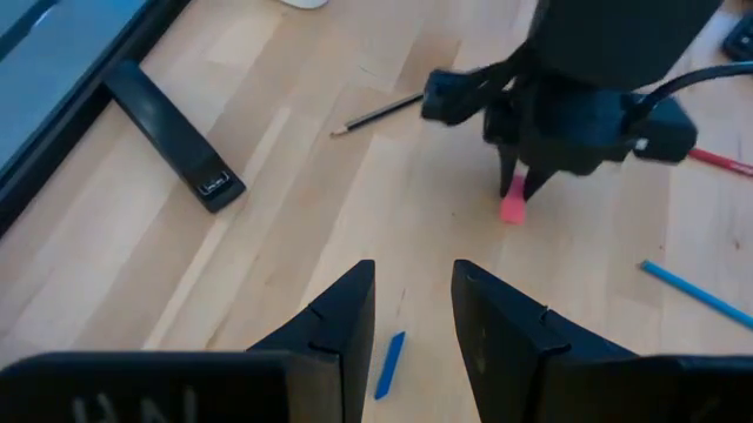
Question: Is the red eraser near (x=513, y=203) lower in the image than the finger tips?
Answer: Nope.

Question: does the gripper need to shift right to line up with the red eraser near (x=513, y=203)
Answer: Yep.

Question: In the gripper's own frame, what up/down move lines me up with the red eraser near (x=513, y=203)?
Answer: 5.1 centimetres down.

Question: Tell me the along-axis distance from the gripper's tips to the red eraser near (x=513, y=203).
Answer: 22.7 centimetres.

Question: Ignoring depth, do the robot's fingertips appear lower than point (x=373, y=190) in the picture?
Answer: Yep.

